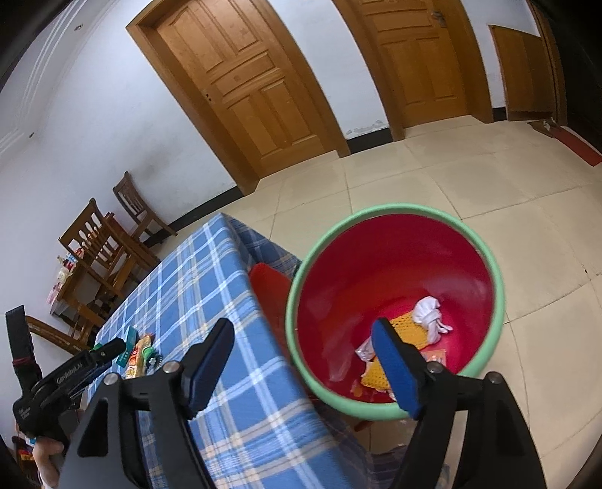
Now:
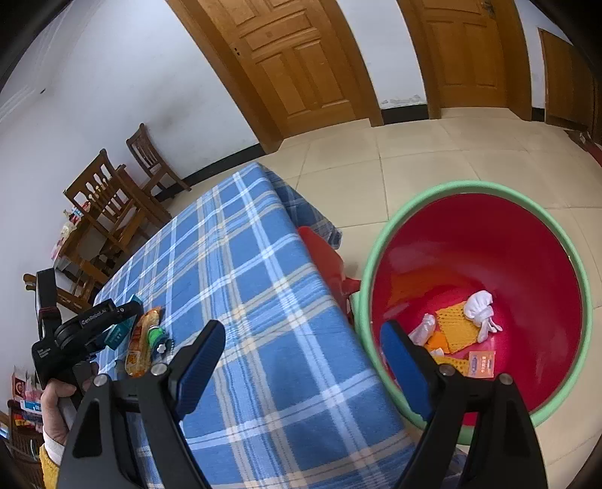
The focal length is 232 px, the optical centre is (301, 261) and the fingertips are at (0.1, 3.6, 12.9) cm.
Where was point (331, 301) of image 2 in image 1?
[259, 314]
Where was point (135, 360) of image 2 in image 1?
[133, 373]
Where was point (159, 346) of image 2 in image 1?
[151, 359]
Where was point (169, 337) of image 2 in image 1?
[158, 353]
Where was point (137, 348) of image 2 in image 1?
[135, 363]
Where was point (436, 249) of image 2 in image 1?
[374, 266]
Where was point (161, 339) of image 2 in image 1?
[152, 355]
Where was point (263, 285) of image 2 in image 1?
[219, 308]
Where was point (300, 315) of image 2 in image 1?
[239, 325]
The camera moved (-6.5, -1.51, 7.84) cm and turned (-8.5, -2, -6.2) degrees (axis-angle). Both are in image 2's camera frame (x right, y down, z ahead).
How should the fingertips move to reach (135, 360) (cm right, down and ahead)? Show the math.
In image 1: (133, 373)
Lens distortion: too large to triangulate
Depth by eye ≈ 20.0 cm
Right of the camera ≈ -19.5 cm
Down from the camera ≈ 11.7 cm
From the fingertips = (right, down, depth) - fingertips = (-19.5, 11.7, 20.0) - (0.1, 3.6, 12.9) = (-19.6, 8.1, 7.1) cm
Between the fingers? no
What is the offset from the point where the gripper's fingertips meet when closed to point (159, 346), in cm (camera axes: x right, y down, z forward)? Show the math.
In image 1: (151, 359)
Lens distortion: too large to triangulate
Depth by eye ≈ 20.7 cm
Right of the camera ≈ -15.7 cm
Down from the camera ≈ 9.3 cm
From the fingertips = (right, down, depth) - fingertips = (-15.7, 9.3, 20.7) - (0.1, 3.6, 12.9) = (-15.8, 5.7, 7.8) cm
Between the fingers? no
